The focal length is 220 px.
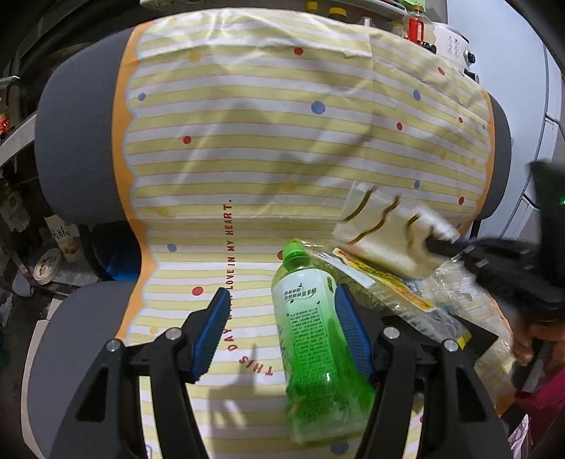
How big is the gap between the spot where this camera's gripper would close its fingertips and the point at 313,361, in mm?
55

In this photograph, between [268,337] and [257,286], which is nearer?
[268,337]

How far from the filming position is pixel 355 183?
0.244 meters

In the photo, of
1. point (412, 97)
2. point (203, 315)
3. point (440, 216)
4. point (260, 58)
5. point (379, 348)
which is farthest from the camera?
point (440, 216)

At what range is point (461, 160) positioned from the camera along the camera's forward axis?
238mm

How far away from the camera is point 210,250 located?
11.68 inches

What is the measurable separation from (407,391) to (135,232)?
332 millimetres

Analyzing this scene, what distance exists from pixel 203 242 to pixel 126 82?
24.2cm

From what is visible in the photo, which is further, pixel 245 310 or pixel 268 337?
pixel 245 310

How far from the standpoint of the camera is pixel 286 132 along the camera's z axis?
0.688ft

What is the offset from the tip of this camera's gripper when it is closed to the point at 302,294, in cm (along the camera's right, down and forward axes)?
(1.7, 1.4, 5.1)

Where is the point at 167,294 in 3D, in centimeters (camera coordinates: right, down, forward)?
(-15.2, 7.5, 25.3)

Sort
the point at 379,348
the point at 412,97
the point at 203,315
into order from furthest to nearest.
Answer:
1. the point at 412,97
2. the point at 203,315
3. the point at 379,348

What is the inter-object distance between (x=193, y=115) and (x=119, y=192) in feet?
0.440

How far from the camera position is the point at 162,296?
0.824 feet

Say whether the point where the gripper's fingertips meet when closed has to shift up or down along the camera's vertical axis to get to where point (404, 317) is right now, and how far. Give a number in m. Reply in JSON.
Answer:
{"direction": "down", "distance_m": 0.026}

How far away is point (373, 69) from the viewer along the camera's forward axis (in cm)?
17.5

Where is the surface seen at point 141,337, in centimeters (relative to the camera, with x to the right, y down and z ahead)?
(-16.5, 11.6, 19.8)

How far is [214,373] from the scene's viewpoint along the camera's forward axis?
0.177m

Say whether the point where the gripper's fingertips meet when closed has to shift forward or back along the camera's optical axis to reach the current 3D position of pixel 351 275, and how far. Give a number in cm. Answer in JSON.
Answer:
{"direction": "forward", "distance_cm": 5.8}

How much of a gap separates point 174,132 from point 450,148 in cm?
36.2

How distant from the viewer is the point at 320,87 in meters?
0.188

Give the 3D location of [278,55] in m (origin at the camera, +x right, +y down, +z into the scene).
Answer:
(-0.004, -0.193, 0.171)

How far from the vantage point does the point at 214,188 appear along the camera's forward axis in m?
0.237

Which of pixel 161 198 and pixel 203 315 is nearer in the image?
pixel 203 315

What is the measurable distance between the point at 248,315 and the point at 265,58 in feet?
0.938

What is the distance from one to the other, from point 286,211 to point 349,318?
188 millimetres
